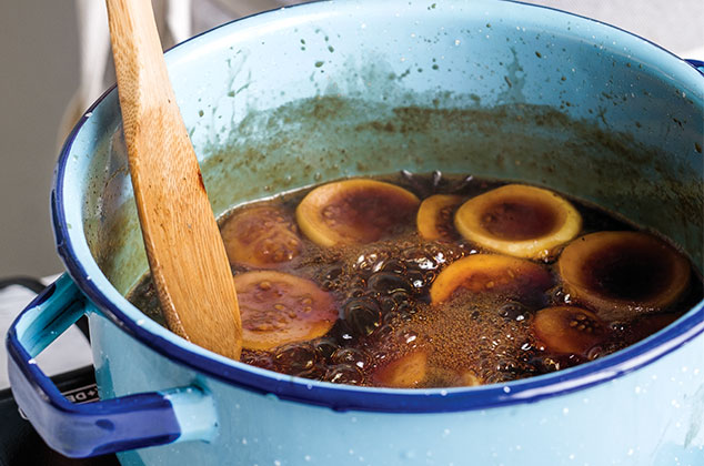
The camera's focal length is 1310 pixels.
**how far between the caramelized guava half near (623, 273) and the pot handle near (101, 414)
[cm] Round it. Answer in a sentence.**
That's roughly 26 cm.

**As seen in the photo, which lies farther from the camera: the spot at pixel (389, 371) or the pot handle near (101, 414)? Answer in a sentence.**
The spot at pixel (389, 371), it's more distant.

**How far away from the viewer does the spot at pixel (489, 63) sit, in cm? Round it. Answer in a sentence.**
The camera is 59 cm from the spot at pixel (489, 63).

**Guess how far the caramelized guava half near (623, 273) is from the lens. [cm] Round it. Tell me briefly.**
Estimated at 57 cm.

**How far into the scene is the spot at pixel (483, 393), counting from the camera, in cm? Round it. Tell me briefly.**
About 38 cm.

**How distant is the spot at pixel (610, 204) from the spot at pixel (489, 63), in cm? Round it. Answer in a sentence.**
It's about 9 cm.

**So is the spot at pixel (610, 204) further from the camera than 110 cm, would you say? (Y/N)**
N

